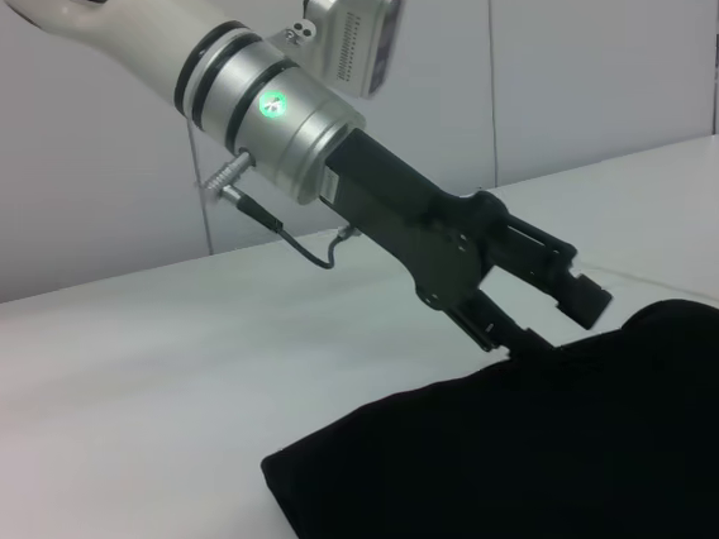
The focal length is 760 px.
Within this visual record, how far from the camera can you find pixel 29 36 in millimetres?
736

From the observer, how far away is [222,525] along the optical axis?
1.166ft

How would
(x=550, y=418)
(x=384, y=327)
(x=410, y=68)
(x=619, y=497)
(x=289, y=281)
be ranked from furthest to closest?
(x=410, y=68) > (x=289, y=281) > (x=384, y=327) > (x=550, y=418) > (x=619, y=497)

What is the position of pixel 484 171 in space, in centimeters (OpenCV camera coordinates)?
(16.5, -13.0, 101.2)

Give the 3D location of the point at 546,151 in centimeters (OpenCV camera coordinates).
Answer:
(25.6, -16.2, 105.1)

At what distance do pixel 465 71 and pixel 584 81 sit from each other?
195mm

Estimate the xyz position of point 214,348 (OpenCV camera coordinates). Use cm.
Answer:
(-10.7, 5.9, 56.8)

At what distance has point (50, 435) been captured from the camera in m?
0.46

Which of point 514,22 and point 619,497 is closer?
point 619,497

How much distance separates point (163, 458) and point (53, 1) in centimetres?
25.9

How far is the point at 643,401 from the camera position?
405 mm

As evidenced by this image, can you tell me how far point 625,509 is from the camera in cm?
33.1

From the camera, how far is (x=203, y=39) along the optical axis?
0.42 m

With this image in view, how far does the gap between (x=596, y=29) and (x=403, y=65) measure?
302mm

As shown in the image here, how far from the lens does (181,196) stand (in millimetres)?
838

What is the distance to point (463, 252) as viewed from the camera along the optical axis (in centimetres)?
39.4

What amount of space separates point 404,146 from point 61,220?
1.331 ft

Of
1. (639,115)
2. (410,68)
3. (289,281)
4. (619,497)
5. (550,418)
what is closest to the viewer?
(619,497)

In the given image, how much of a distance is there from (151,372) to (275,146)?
20.7cm

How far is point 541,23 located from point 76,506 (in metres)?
0.84

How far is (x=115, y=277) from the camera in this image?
0.78m

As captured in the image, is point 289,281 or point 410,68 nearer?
point 289,281

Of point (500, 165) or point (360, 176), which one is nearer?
point (360, 176)
